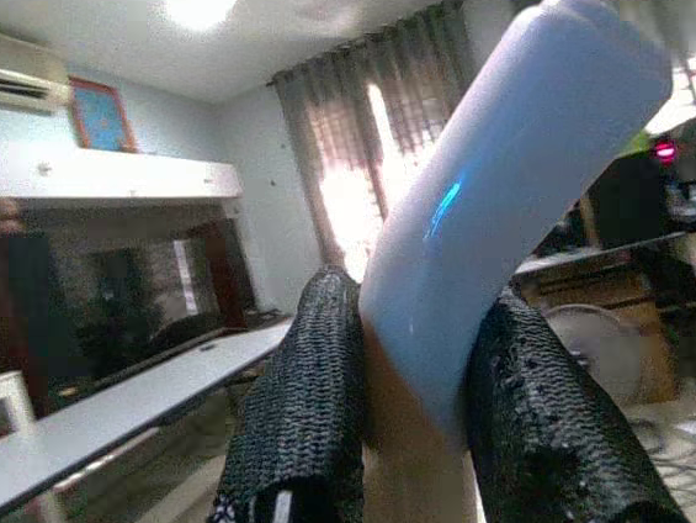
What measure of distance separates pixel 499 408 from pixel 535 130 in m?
0.039

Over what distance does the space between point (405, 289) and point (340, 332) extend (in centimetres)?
1.2

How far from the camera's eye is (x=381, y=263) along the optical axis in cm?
8.1

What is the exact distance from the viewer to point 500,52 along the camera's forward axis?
0.073m

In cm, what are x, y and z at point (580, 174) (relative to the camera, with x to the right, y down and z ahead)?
(3.4, -1.3, 7.2)

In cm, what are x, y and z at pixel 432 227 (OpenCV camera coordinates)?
(1.3, -0.5, 7.4)

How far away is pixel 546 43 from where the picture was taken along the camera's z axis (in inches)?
2.69

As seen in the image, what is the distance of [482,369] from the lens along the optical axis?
0.073 m

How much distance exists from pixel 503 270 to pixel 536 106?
24mm

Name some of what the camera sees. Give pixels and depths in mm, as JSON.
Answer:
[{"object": "blue grip", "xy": [499, 197], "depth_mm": 72}]

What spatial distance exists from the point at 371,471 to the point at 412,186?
4.9cm

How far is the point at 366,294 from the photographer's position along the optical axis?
0.082 meters

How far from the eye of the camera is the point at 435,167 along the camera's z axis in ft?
0.251

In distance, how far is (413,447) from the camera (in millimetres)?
82

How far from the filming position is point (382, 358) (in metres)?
0.079
